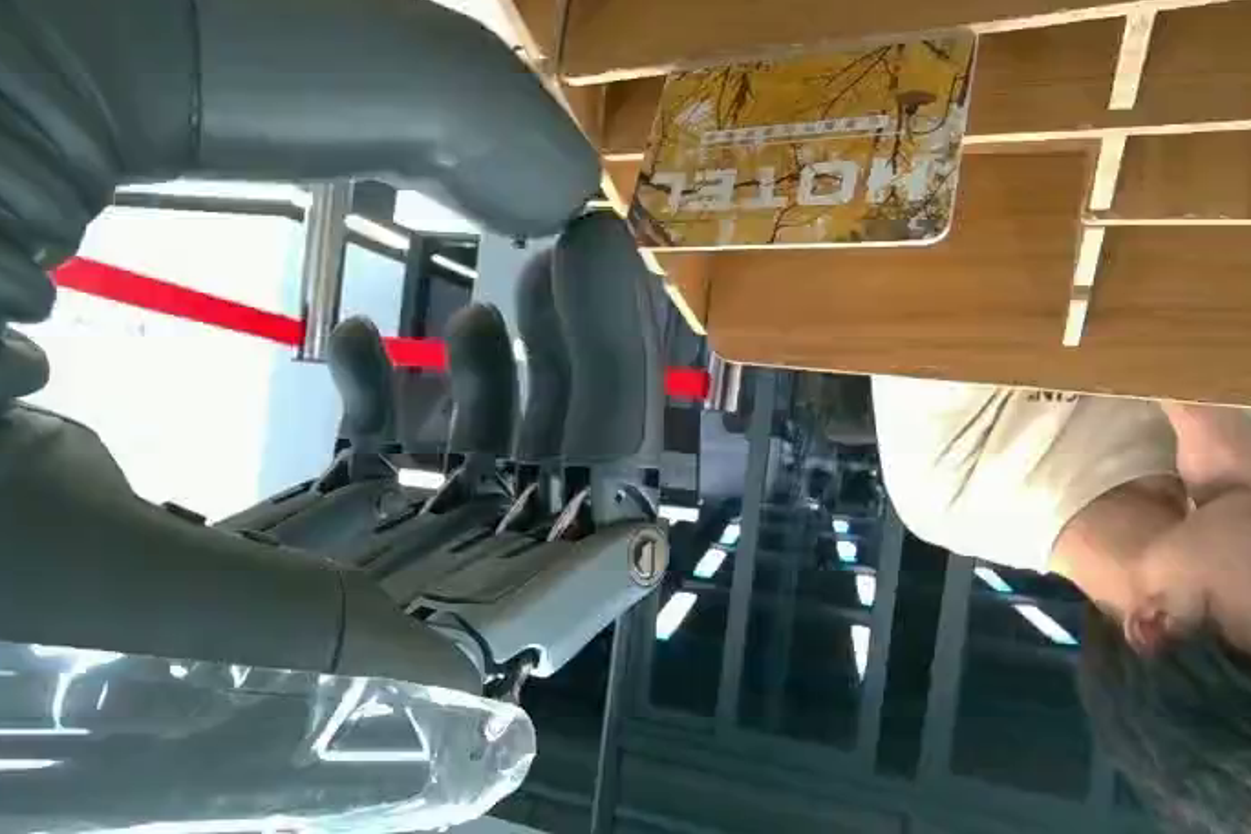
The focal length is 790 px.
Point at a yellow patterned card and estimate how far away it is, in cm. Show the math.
Pixel: (807, 143)
Endpoints: (652, 142), (961, 139)
Span in the image = sqrt((961 - 652)^2 + (142 - 139)^2) = 309 px
Actual span: about 5.2 cm
Depth = focal length * actual span / span in the image = 790 * 5.2 / 309 = 13.3 cm
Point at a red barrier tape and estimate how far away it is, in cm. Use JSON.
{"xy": [90, 277], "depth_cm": 100.9}
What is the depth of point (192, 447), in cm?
313.5
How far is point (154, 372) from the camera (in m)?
3.143
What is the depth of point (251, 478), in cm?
314.6
